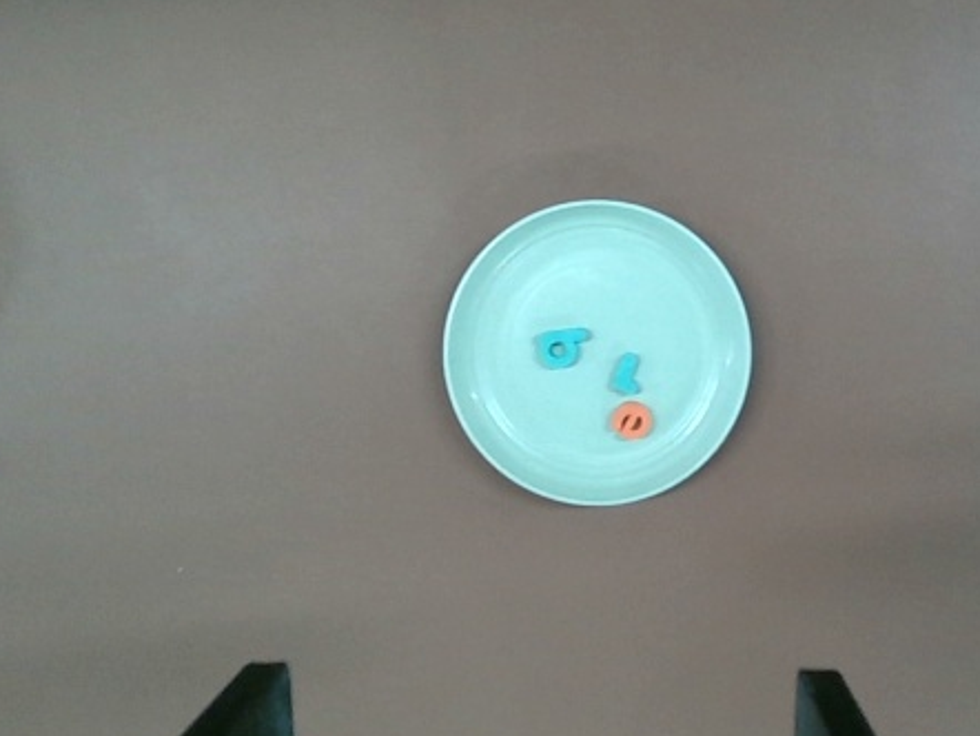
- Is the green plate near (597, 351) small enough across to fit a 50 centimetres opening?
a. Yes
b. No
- a.
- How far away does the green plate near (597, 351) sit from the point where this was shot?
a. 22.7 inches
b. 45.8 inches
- a.
